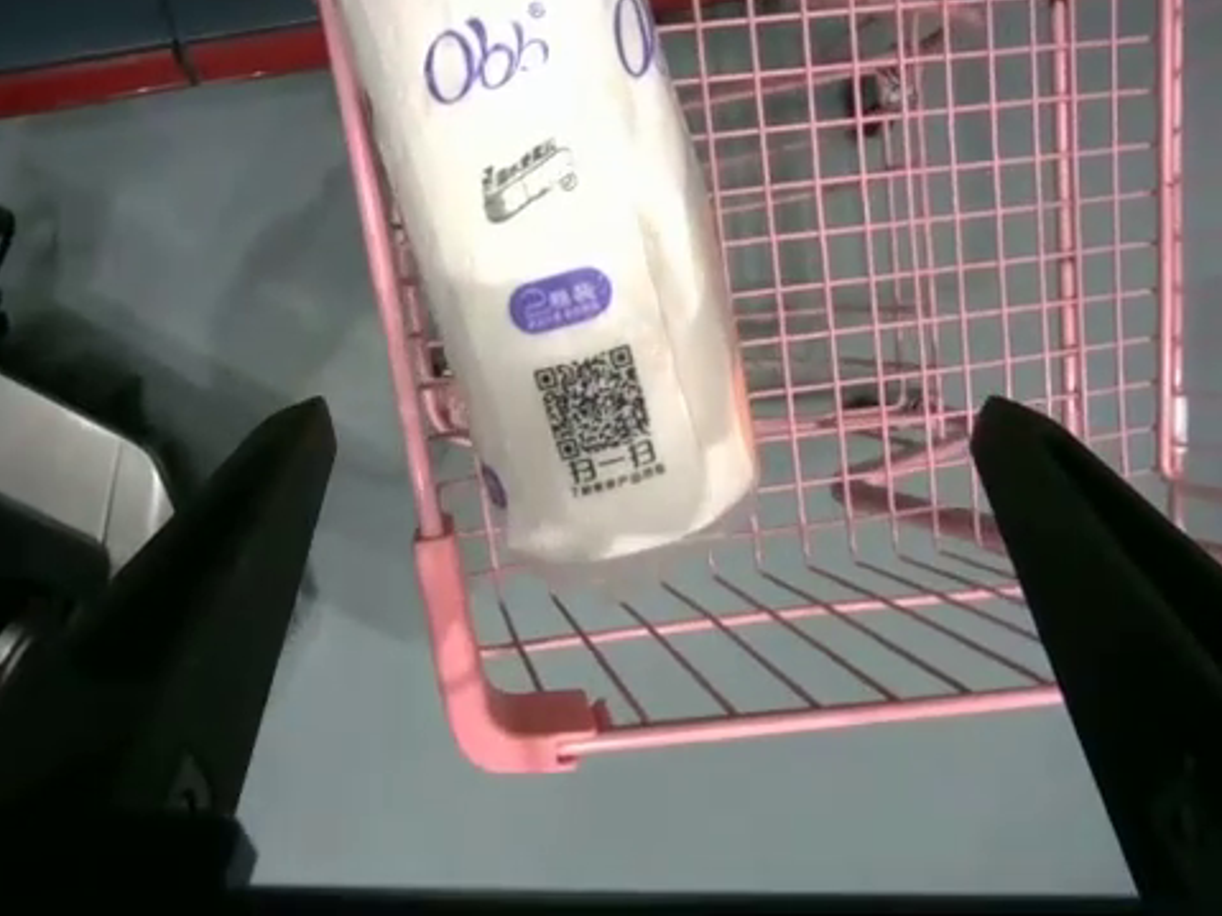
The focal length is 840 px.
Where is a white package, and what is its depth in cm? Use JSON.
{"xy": [526, 116], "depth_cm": 19.9}
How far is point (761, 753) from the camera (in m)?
1.103
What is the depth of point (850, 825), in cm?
114.3
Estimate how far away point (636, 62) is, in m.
0.208
